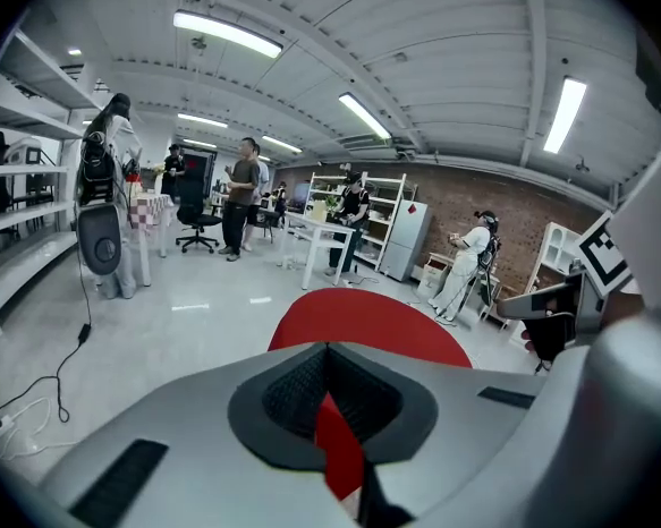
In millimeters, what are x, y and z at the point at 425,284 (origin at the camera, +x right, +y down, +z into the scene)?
(1640, 362, 2725)

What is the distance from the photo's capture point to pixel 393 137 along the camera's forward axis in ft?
9.851

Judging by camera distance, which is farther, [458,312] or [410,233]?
[410,233]

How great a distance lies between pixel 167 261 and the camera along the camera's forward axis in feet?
4.952

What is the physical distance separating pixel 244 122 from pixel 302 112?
6.385 ft

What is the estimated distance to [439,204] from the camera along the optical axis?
299.0 centimetres

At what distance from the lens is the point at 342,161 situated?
452.1 cm

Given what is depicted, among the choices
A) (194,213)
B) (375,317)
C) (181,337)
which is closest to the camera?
(375,317)

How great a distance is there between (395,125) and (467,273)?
110.04 inches

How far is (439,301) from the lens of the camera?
2224mm

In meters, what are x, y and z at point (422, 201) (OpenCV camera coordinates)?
(1.933, -1.318, 3.234)

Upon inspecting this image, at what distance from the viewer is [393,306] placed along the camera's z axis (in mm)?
581

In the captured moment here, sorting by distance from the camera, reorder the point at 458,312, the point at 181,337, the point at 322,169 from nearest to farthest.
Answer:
the point at 181,337 → the point at 458,312 → the point at 322,169

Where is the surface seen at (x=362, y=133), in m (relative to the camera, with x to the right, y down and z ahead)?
(0.727, -2.923, 3.231)

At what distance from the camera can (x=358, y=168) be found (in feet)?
14.077

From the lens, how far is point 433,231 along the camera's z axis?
311.9cm

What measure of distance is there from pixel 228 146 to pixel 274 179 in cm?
218.9

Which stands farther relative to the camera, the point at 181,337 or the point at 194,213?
the point at 194,213

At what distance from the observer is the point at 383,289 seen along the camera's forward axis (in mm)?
2566

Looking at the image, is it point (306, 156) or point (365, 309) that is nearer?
point (365, 309)

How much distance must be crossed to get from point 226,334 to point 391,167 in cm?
440.0

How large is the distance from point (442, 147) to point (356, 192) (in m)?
2.431

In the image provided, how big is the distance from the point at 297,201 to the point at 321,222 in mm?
4211
